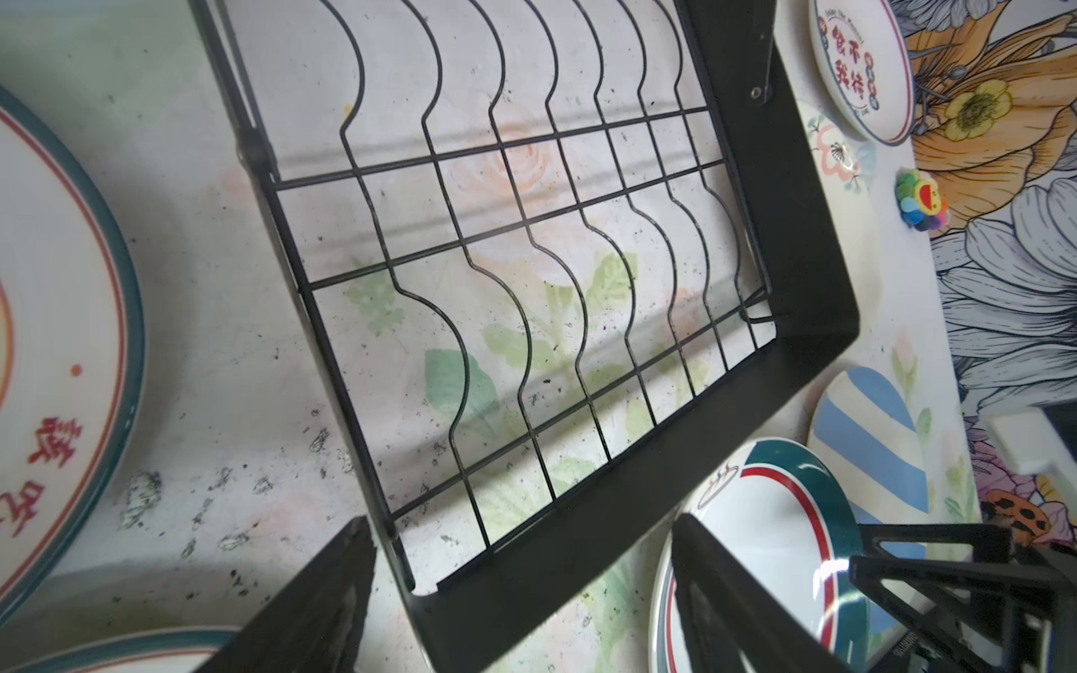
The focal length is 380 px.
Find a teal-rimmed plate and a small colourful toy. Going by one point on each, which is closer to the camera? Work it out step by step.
Teal-rimmed plate: pixel (80, 267), depth ≈ 12.1 cm
Small colourful toy: pixel (925, 211), depth ≈ 43.2 cm
Comparison: 12.1 < 43.2
Answer: teal-rimmed plate
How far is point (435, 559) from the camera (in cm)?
17.5
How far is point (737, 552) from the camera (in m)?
0.260
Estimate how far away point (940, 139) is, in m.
0.513
